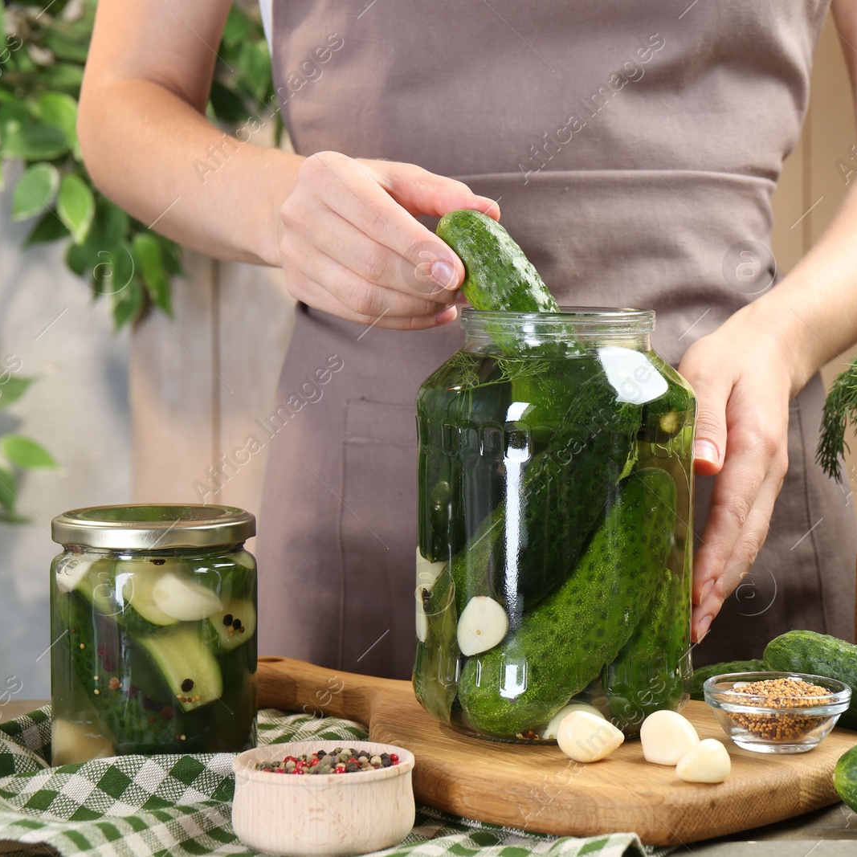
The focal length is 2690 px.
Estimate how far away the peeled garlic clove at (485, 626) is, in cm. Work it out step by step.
Edge pixels: (480, 595), (480, 653)
True size: about 2.4 cm
Size in pixels = 653 - 595 = 58 px
Depth = focal length * true size / size in pixels = 2690 * 2.4 / 58 = 111.3 cm
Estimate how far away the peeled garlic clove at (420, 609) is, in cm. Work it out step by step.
Edge pixels: (425, 583), (419, 641)
True size: about 2.5 cm
Size in pixels = sqrt((425 - 419)^2 + (641 - 583)^2) = 58 px
Depth = focal length * true size / size in pixels = 2690 * 2.5 / 58 = 115.9 cm
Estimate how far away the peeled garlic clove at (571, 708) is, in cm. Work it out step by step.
Edge pixels: (540, 735), (599, 710)
True size: about 2.7 cm
Size in pixels = sqrt((599 - 540)^2 + (735 - 710)^2) = 64 px
Depth = focal length * true size / size in pixels = 2690 * 2.7 / 64 = 113.5 cm
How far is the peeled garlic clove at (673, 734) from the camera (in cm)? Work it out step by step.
Edge pixels: (640, 738), (699, 738)
True size: about 2.5 cm
Size in pixels = 699 - 640 = 59 px
Depth = focal length * true size / size in pixels = 2690 * 2.5 / 59 = 114.0 cm
